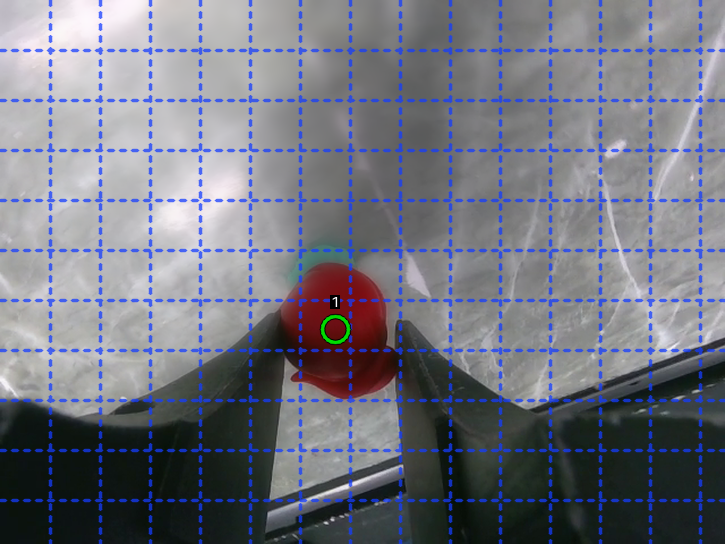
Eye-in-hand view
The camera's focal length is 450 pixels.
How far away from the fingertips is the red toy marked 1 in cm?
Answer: 2cm
